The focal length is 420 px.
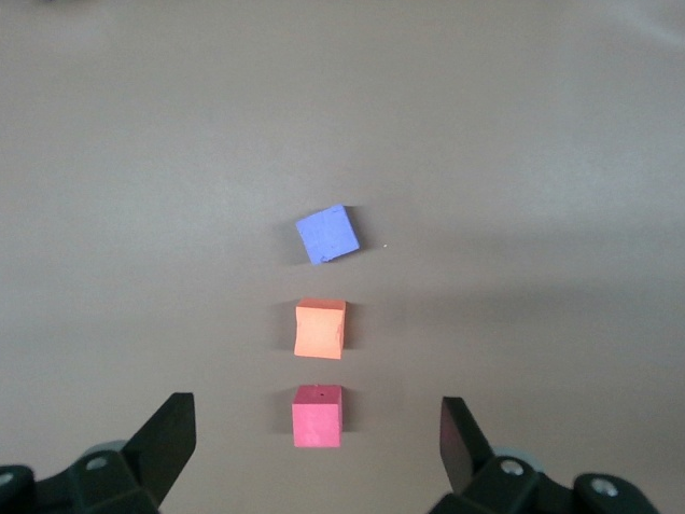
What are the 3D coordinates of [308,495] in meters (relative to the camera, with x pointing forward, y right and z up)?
(0.605, -0.050, -0.350)

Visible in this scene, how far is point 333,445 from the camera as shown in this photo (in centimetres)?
53.6

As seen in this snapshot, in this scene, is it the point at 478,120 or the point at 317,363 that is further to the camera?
the point at 317,363

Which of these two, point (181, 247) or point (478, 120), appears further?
point (181, 247)

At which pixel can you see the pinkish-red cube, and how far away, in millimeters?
[317, 415], 532 millimeters

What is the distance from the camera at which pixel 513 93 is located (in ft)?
1.769

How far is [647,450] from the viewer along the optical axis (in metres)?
0.571

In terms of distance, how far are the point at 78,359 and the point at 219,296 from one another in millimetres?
234

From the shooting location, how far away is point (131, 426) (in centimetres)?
61.0

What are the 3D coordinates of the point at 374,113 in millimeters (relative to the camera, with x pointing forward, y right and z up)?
(551, 42, 189)

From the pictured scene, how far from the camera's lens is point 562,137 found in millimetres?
541

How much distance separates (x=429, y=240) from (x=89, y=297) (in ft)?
1.596

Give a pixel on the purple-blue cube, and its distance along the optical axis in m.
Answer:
[326, 233], 0.510 m

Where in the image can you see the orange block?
(321,329)

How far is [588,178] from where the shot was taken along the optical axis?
0.544 meters

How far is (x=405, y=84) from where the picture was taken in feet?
1.789

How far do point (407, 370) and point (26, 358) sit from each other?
55.6 cm

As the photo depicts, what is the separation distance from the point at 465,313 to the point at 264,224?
30.1cm

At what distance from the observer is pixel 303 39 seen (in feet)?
1.795
